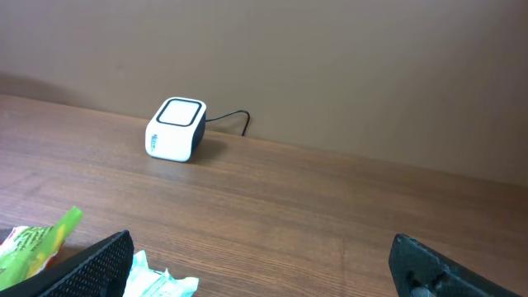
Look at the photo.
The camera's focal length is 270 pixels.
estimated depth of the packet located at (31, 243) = 26.6 cm
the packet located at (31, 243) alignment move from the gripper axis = left 23.2 cm, down 12.7 cm
